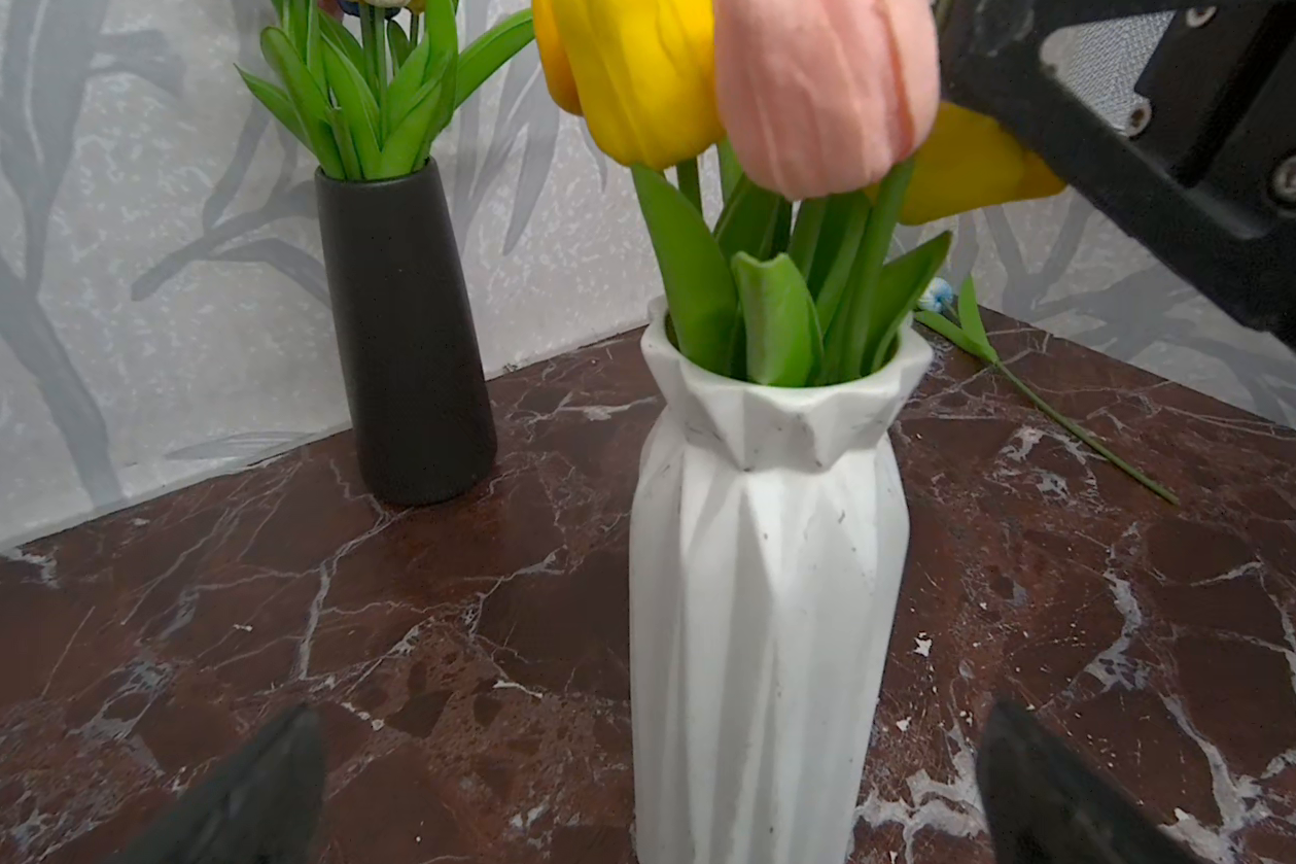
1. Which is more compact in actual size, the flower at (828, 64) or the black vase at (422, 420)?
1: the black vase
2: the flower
2
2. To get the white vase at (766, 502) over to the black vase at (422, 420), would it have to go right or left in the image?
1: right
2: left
2
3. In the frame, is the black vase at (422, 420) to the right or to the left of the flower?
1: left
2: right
1
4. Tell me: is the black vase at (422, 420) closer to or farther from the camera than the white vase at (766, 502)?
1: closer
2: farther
2
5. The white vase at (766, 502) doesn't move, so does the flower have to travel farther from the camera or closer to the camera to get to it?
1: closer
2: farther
2
